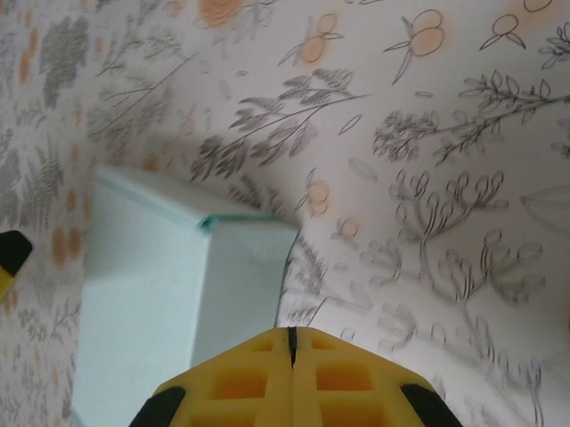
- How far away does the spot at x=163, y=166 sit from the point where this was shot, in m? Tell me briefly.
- The depth of the spot at x=163, y=166 is 0.217 metres.
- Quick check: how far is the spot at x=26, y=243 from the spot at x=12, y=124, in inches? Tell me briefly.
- As the crow flies, the spot at x=26, y=243 to the spot at x=12, y=124 is 13.2 inches.
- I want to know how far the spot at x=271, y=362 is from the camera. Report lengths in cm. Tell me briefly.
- The spot at x=271, y=362 lies at roughly 7.1 centimetres from the camera.
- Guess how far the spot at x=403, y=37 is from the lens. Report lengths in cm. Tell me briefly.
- The spot at x=403, y=37 lies at roughly 12.1 centimetres from the camera.
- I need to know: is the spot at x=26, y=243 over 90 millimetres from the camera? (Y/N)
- Y
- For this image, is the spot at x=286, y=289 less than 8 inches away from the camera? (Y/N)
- Y
